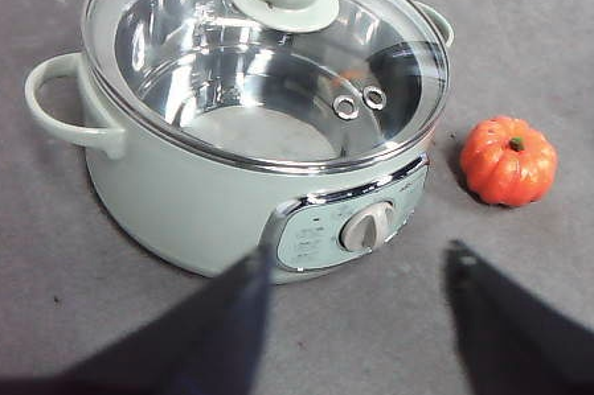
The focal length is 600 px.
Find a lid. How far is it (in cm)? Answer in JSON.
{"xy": [258, 50], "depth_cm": 49.4}
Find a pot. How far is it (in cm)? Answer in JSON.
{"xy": [263, 94], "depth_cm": 52.8}
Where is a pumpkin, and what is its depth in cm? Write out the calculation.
Pixel: (507, 160)
Edges: (460, 155), (555, 167)
Apparent span = √((555 - 460)² + (167 - 155)²) = 96 px
True span ≈ 8.0 cm
Depth = focal length · true span / apparent span = 600 · 8.0 / 96 = 50.0 cm
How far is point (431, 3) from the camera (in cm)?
74.6
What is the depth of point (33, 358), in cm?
36.0
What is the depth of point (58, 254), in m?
0.410
